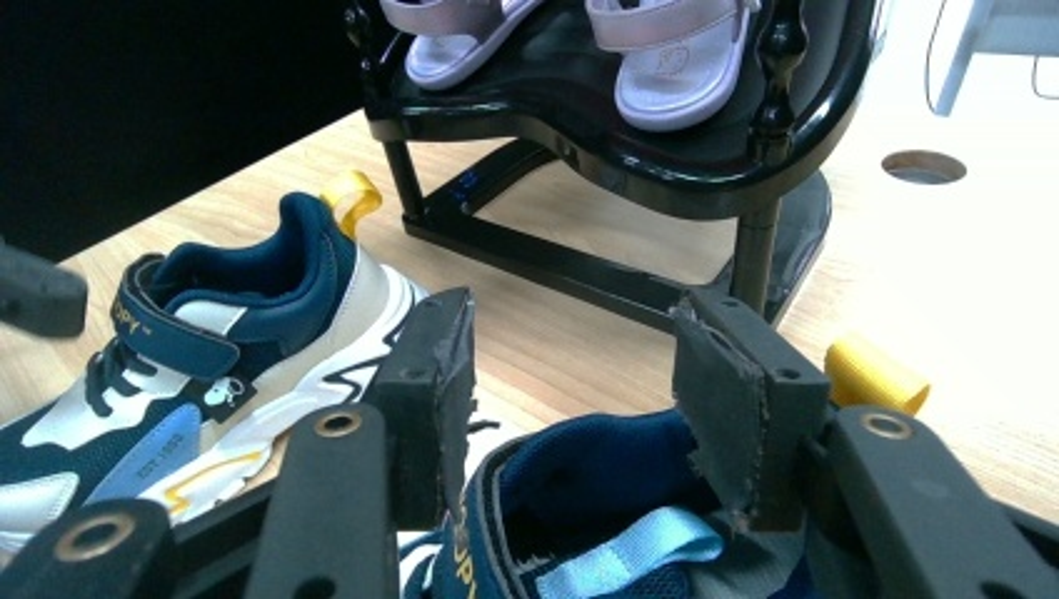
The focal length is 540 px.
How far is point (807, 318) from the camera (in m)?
0.29
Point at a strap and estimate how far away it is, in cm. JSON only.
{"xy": [668, 537], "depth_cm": 15.9}
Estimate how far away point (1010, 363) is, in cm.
24.8
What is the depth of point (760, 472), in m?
0.08
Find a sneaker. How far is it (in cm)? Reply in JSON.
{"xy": [258, 328], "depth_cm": 23.4}
